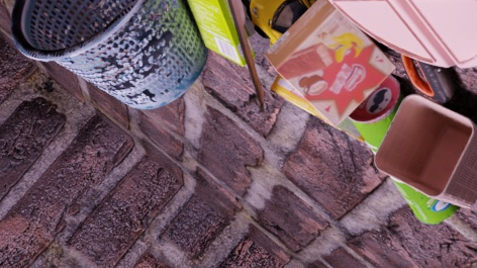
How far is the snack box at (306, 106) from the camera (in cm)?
113.8
